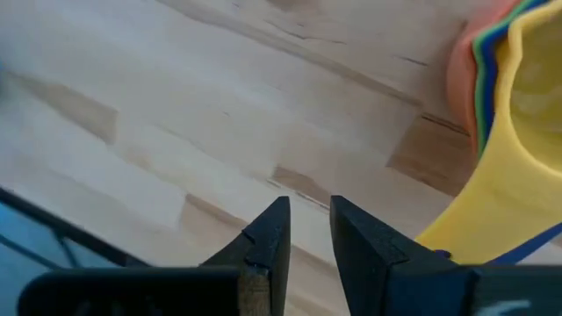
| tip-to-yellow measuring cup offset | 7 cm right; 0 cm down; 0 cm back |
